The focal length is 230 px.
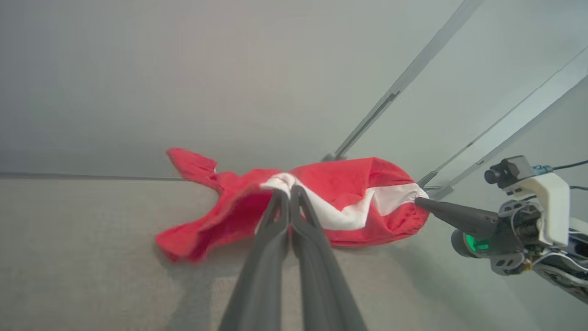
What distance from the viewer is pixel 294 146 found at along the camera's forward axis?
63.1cm

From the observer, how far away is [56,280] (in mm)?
147

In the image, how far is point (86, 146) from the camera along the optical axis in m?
0.378

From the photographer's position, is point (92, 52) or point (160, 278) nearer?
point (160, 278)

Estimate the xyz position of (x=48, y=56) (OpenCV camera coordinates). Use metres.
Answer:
(-0.311, -0.132, 0.266)

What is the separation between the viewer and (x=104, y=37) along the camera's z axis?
0.912ft

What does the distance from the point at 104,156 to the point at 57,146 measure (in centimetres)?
6.8

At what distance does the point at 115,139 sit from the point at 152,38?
19.9 centimetres

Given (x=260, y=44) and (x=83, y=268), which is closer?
(x=83, y=268)

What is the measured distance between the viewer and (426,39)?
539 mm

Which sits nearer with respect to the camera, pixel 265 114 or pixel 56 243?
pixel 56 243

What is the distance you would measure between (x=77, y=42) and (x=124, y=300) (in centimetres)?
31.3

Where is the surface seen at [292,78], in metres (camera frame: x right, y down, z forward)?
(-0.002, -0.163, 0.451)

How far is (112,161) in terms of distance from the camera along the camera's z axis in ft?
1.386

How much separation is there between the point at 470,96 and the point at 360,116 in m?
0.536

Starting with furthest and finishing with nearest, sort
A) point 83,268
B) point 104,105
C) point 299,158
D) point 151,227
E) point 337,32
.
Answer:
point 299,158, point 337,32, point 104,105, point 151,227, point 83,268

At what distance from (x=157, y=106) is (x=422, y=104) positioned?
0.769 metres

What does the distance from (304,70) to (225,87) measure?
0.158 metres

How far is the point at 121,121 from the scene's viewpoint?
37.3 cm

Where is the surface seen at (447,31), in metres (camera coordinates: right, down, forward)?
(0.391, -0.328, 0.554)

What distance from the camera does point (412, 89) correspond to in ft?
2.180

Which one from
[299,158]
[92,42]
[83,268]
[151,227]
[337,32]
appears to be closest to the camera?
[83,268]

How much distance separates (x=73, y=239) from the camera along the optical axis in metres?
0.172
